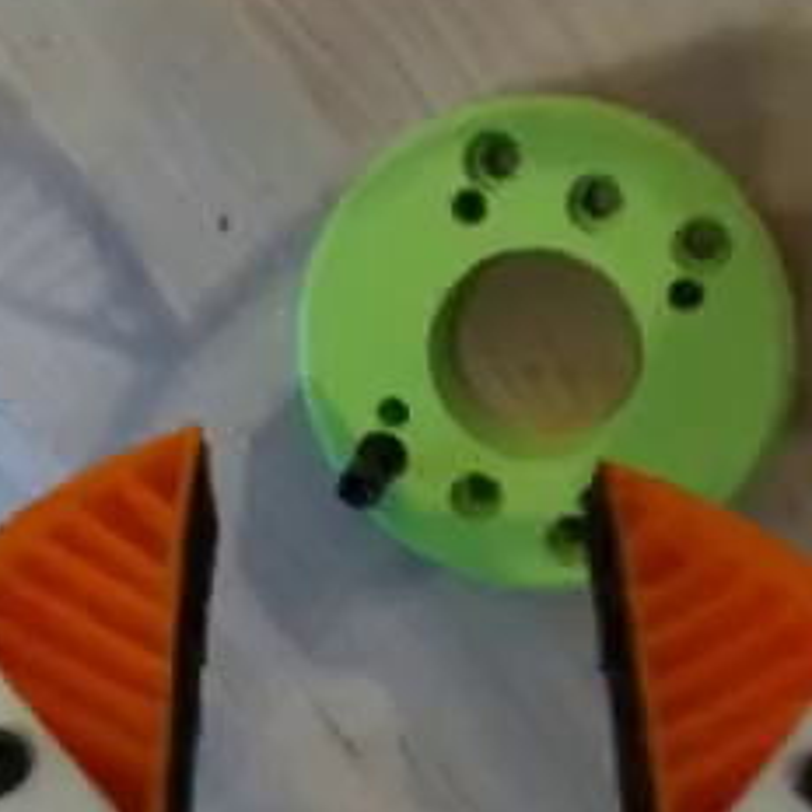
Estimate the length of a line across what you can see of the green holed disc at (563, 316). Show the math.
Real size ≈ 8.6 cm
Endpoints: (331, 454), (750, 207)
Size in pixels = √((750 - 331)² + (454 - 207)²) = 486 px
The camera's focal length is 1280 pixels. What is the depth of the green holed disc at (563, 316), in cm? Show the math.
Depth = focal length × real size / size in pixels = 1280 × 8.6 / 486 = 22.7 cm
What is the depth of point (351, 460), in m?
0.235
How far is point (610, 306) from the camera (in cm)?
23.7
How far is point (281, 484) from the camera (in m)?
0.265
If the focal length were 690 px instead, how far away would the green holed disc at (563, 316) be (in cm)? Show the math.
Depth = focal length × real size / size in pixels = 690 × 8.6 / 486 = 12.2 cm
